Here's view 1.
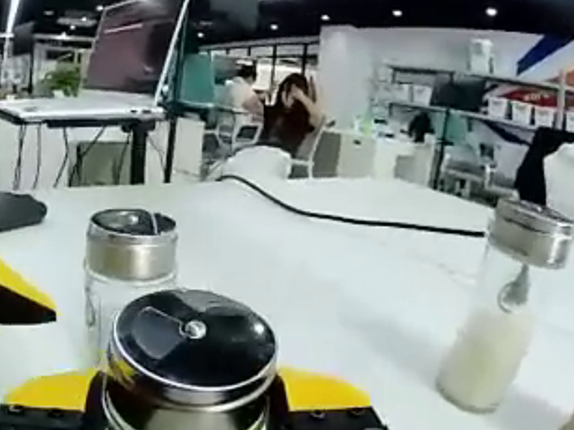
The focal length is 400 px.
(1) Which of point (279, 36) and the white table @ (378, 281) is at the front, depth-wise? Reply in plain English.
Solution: The white table @ (378, 281) sits closer.
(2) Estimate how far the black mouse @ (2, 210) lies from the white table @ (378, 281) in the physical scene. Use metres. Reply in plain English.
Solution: ~0.40 m
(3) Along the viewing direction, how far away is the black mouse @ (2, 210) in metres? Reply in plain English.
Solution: Approximately 0.34 m.
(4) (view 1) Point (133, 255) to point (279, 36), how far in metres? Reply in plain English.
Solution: 5.96 m
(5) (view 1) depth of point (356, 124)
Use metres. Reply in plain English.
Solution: About 4.08 m.
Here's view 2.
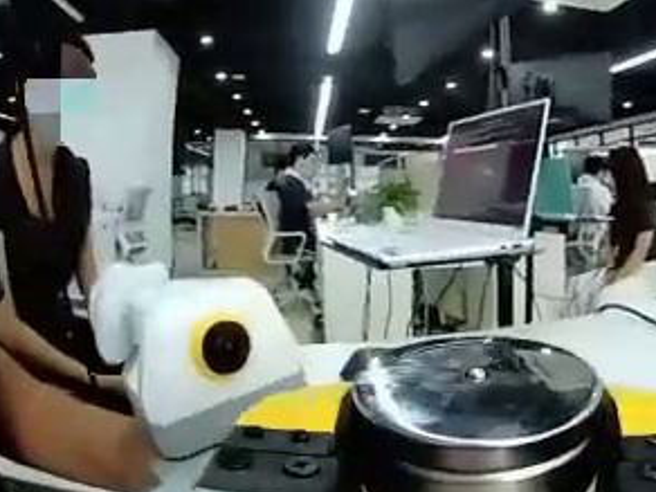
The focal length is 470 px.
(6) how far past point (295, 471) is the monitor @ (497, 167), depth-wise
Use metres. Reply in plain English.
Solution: 0.73 m behind.
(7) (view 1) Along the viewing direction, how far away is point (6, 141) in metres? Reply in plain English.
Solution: About 1.68 m from the camera.
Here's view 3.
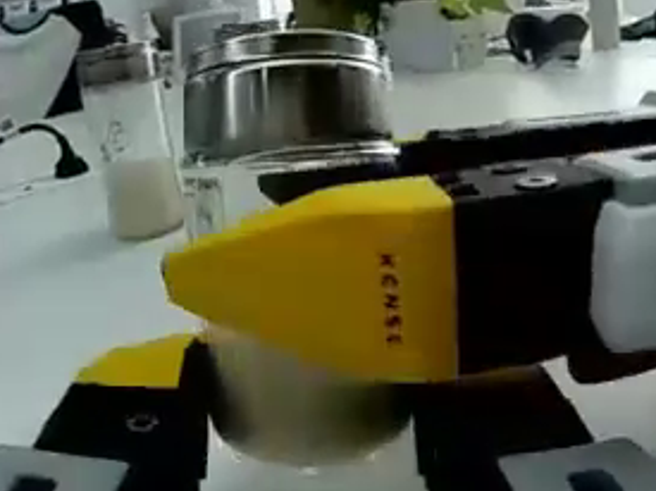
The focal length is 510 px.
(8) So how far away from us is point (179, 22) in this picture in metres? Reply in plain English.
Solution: Somewhere near 2.28 m.
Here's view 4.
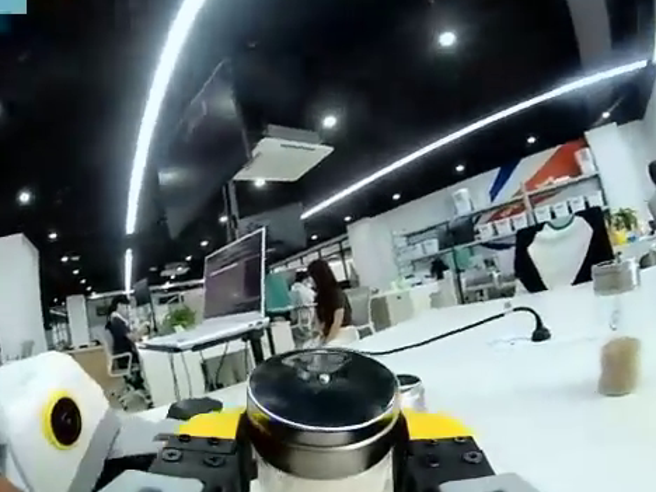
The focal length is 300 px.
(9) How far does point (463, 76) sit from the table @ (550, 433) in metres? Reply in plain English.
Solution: roughly 3.64 m
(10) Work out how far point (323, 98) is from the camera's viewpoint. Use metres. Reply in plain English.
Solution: 2.99 m from the camera.
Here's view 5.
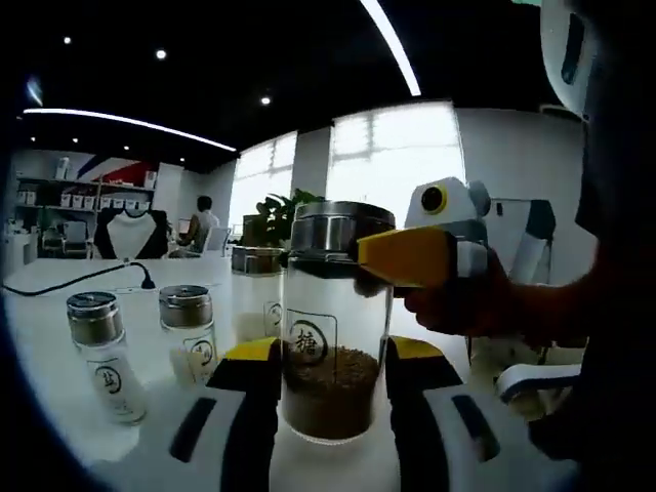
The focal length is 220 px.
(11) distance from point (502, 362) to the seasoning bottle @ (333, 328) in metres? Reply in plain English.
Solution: That's roughly 1.79 m.
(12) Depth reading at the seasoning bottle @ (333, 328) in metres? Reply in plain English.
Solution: 0.09 m from the camera.
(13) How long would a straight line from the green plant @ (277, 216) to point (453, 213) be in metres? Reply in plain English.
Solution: It comes to 0.88 m.
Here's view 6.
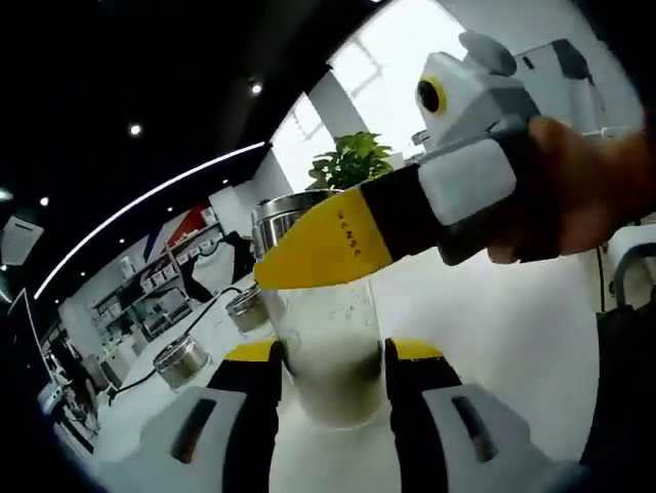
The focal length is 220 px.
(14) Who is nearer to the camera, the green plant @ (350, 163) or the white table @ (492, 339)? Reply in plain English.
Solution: Pretty sure it's the white table.
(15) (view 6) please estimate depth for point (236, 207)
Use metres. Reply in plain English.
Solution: That's 4.83 m.
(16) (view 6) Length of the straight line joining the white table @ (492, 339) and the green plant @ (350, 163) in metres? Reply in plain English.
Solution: They're about 0.86 m apart.
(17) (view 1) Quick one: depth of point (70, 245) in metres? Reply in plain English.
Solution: That's 0.34 m.
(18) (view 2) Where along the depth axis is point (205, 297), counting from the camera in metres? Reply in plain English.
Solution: Depth: 0.18 m.
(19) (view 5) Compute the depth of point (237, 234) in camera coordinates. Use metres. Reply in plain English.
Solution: Looks like 3.81 m.
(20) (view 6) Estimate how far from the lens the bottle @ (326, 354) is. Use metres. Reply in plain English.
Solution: Roughly 0.08 m.
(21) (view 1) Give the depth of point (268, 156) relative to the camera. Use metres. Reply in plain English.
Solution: It's roughly 2.27 m from the lens.
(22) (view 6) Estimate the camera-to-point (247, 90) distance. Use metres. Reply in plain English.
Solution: The depth is 2.36 m.
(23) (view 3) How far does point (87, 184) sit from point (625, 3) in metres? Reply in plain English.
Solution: The distance is about 2.26 m.
